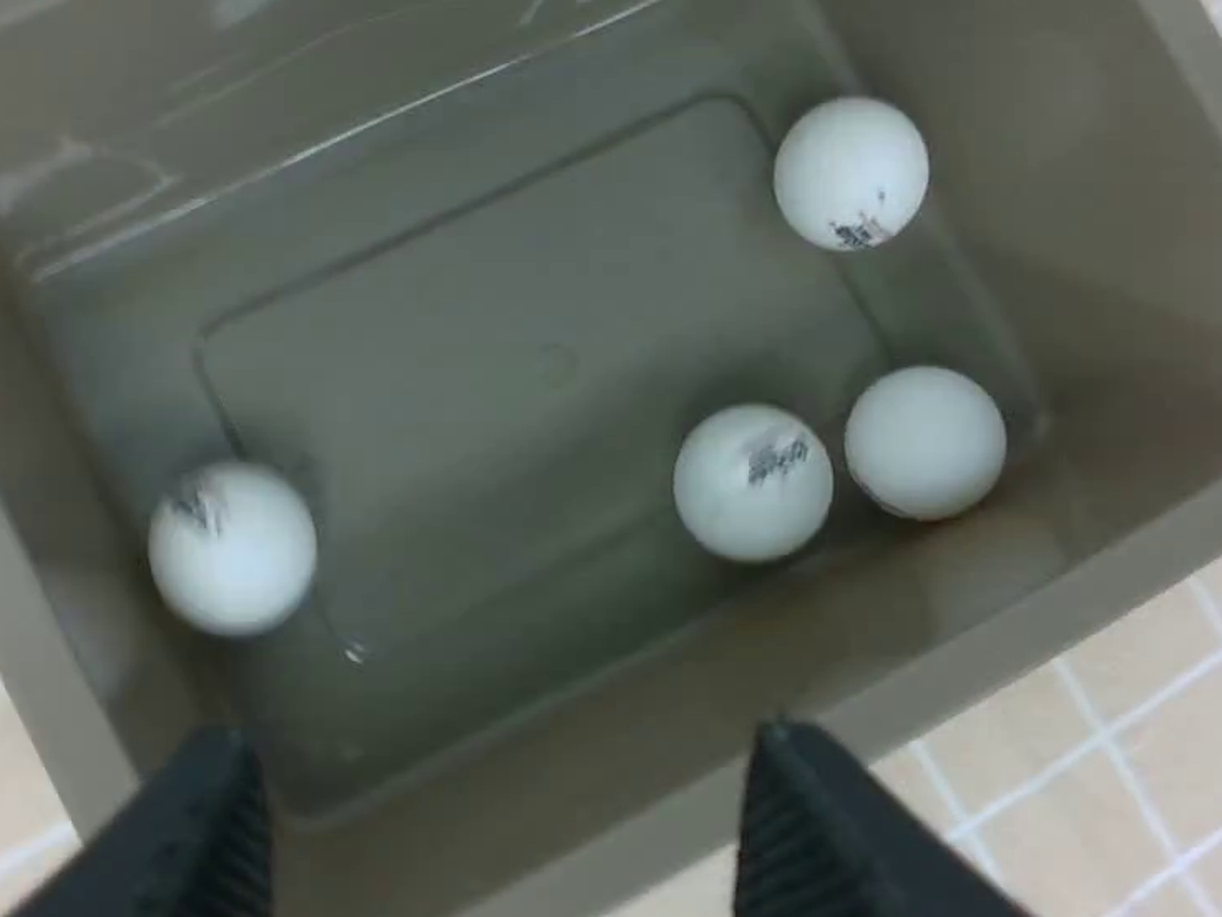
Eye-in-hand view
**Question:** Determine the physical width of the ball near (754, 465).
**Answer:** 3.9 cm

